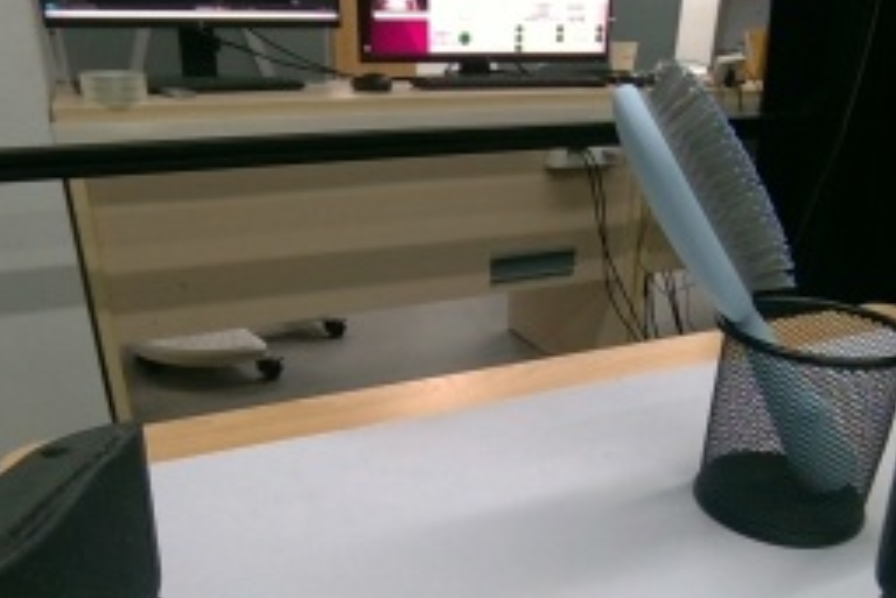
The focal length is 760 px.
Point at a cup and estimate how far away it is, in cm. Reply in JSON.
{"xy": [806, 389], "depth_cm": 32.9}
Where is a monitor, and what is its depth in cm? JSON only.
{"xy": [474, 26], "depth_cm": 175.2}
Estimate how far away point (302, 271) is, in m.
1.520
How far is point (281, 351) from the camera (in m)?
2.260
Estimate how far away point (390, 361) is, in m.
2.193
